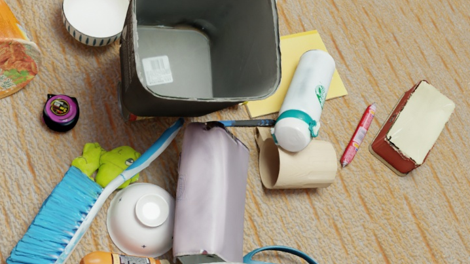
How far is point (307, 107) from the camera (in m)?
0.961
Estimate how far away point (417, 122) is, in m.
1.048
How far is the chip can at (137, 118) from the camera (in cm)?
100.0
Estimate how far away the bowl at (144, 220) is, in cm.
89.8
